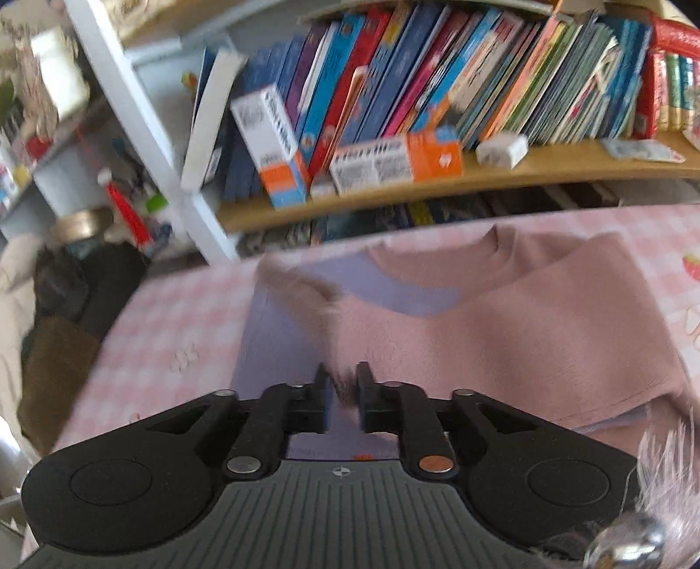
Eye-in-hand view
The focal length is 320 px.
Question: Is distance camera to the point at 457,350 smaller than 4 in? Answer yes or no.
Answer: No

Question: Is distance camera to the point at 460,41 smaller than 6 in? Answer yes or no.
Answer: No

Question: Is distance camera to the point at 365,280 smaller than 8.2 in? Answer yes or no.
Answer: No

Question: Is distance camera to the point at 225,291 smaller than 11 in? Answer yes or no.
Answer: No

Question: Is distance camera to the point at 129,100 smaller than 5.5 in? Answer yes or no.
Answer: No

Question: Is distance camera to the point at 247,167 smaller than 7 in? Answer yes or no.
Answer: No

